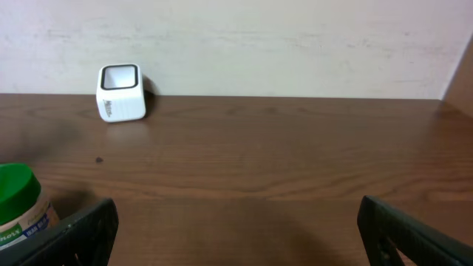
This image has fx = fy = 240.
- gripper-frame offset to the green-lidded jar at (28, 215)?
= 183 millimeters to the left / 83 millimeters down / 87 millimeters forward
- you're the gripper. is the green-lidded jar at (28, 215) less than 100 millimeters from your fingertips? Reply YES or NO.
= NO
